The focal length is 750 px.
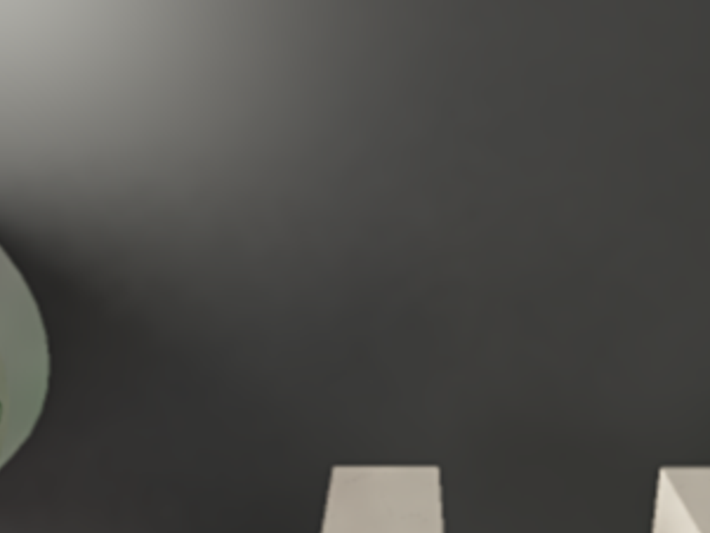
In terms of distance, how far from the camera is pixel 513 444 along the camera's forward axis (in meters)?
0.143

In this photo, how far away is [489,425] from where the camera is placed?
0.142 metres

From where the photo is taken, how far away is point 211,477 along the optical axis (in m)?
0.149

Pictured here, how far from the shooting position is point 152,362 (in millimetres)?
142

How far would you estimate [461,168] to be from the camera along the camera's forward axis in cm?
12.8

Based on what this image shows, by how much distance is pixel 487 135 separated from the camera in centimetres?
12.6
